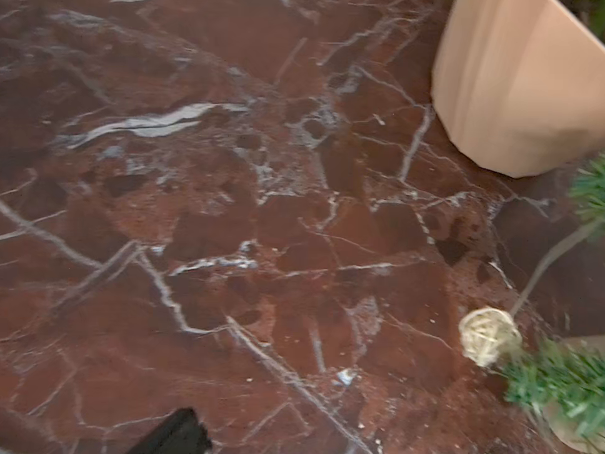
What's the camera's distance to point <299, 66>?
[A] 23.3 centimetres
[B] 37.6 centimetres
[B]
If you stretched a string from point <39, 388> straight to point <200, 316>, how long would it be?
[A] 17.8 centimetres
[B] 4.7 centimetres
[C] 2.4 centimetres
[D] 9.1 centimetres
[D]
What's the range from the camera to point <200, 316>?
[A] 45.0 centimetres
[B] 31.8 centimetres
[B]
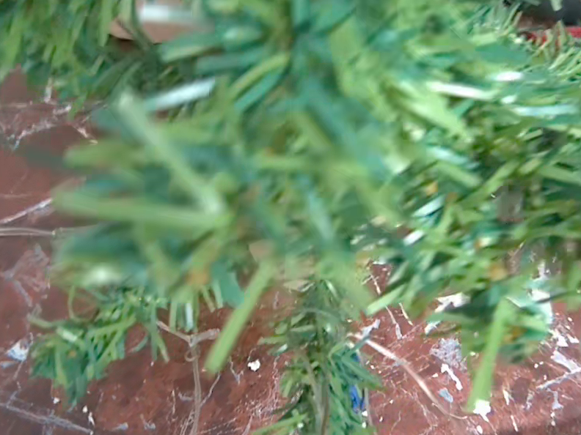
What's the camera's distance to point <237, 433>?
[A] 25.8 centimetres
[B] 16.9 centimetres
[A]
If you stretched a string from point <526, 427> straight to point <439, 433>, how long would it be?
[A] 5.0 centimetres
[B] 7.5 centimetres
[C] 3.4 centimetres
[A]
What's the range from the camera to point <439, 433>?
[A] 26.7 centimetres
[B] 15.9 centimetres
[A]
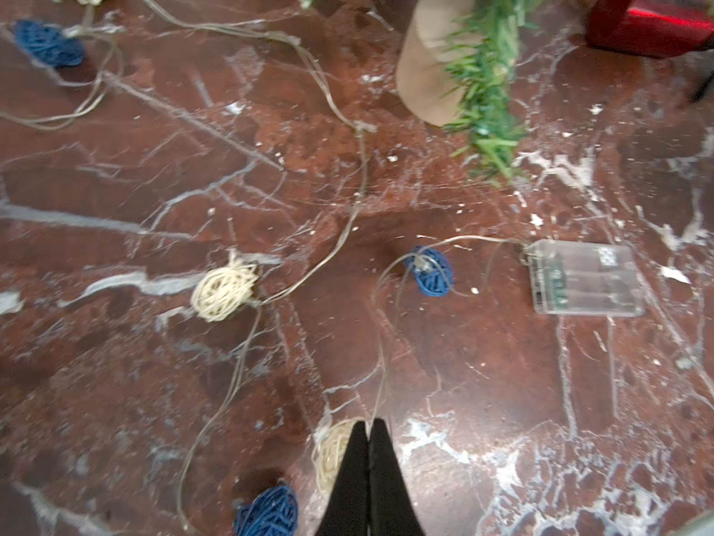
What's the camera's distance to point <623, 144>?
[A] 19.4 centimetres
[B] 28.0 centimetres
[B]
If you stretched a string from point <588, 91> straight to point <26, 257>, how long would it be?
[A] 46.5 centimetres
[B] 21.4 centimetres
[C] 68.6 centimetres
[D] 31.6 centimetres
[A]
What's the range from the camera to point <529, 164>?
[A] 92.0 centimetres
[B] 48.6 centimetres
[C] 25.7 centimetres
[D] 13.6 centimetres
[C]
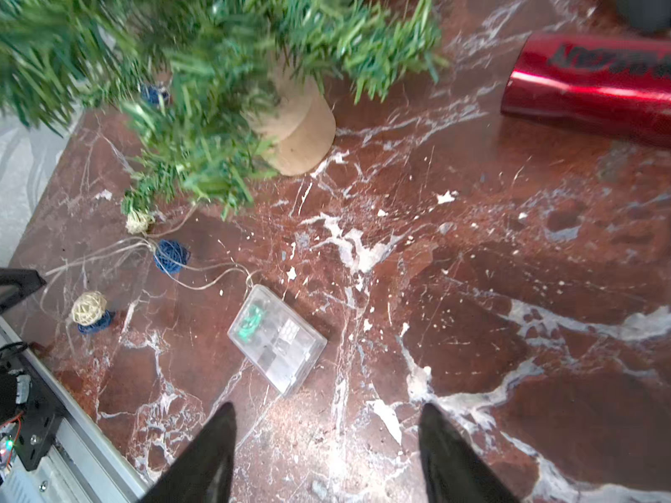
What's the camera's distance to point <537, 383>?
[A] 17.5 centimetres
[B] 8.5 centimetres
[A]
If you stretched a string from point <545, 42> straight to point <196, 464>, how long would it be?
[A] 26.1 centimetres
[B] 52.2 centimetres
[A]
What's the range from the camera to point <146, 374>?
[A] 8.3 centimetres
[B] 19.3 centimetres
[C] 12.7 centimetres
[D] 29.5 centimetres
[D]
